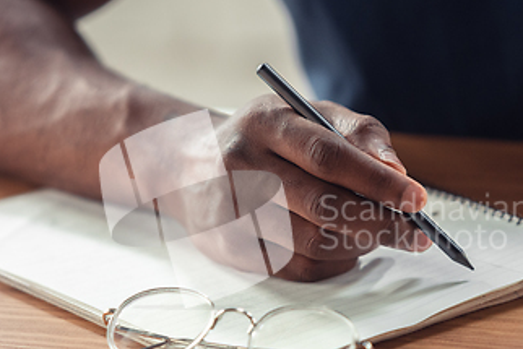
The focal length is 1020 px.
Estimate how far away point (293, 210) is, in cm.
53.1
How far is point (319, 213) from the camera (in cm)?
52.1
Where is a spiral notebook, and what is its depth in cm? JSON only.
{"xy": [369, 292], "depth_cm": 51.7}
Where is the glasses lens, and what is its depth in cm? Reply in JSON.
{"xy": [301, 346], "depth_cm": 46.5}
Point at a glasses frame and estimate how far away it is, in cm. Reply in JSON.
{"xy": [229, 348], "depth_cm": 46.6}
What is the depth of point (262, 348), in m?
0.463
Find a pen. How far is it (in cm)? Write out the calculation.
Position in the image: (324, 122)
Edges: (260, 65), (473, 270)
Apparent size = √((473 − 260)² + (270 − 65)²) = 296 px
Physical size ≈ 15.6 cm
Distance = focal length × physical size ÷ apparent size = 1020 × 15.6 ÷ 296 = 53.8 cm
